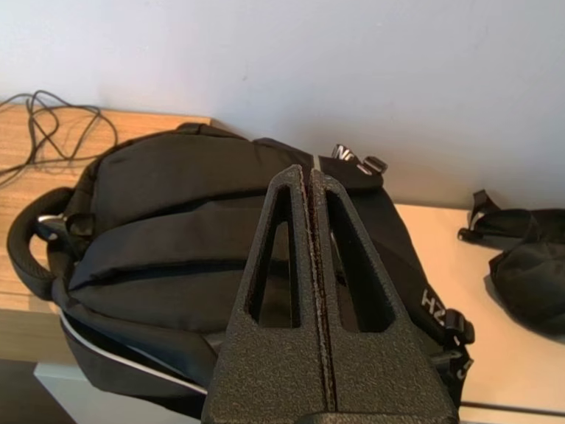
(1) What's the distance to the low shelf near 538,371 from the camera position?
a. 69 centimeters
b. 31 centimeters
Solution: a. 69 centimeters
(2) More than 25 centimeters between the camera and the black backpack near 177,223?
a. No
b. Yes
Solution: b. Yes
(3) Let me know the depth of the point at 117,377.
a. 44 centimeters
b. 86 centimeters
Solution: a. 44 centimeters
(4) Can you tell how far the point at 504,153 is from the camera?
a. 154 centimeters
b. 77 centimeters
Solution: b. 77 centimeters
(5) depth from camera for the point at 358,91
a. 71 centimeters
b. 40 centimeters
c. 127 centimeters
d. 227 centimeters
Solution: a. 71 centimeters
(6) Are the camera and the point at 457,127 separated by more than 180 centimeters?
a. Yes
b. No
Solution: b. No
